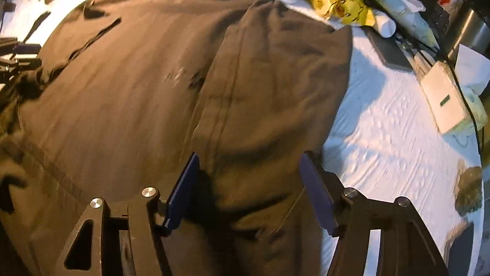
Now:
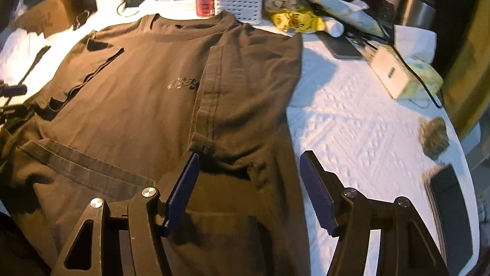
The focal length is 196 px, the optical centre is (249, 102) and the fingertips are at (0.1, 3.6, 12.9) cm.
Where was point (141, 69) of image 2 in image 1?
[135, 49]
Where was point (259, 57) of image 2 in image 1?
[292, 49]
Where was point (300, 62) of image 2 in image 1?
[348, 69]
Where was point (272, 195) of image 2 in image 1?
[283, 273]
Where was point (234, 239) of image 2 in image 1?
out of view
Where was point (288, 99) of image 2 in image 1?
[329, 122]
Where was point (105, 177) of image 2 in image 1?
[74, 199]
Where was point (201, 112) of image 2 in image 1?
[202, 127]
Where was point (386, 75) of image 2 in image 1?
[438, 102]
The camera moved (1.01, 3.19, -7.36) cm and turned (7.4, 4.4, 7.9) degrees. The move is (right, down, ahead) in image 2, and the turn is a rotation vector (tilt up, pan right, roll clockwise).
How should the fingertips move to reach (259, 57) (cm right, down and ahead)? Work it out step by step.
In image 1: (292, 49)
Lens distortion: small
Corrected for the turn = (292, 49) rotated by (-7.4, -4.4, -7.9) degrees = (270, 72)
Parallax in y = 72 − 57 = 15 px
Pixels from centre = 72 − 102 = -30 px
Depth = (focal length × move down − pixels from centre × move ahead) ÷ parallax = (196 × 3.19 − (-30) × (-7.36)) ÷ 15 = (625.24 − 220.8) ÷ 15 = 404.44 ÷ 15 = 27.0 cm
Right of the camera ≈ 1.4 cm
Down from the camera ≈ -6.4 cm
Offset = (right, down, depth) − fingertips = (1.4, -6.4, 27.0) − (0.1, 3.6, 12.9) = (1.3, -10.0, 14.1) cm
Between the fingers? no
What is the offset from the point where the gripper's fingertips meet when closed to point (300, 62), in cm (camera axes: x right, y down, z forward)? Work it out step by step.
In image 1: (348, 69)
Lens distortion: too large to triangulate
Depth ≈ 25.5 cm
Right of the camera ≈ 7.0 cm
Down from the camera ≈ -5.4 cm
Offset = (right, down, depth) − fingertips = (7.0, -5.4, 25.5) − (0.1, 3.6, 12.9) = (6.9, -9.0, 12.6) cm
Between the fingers? no
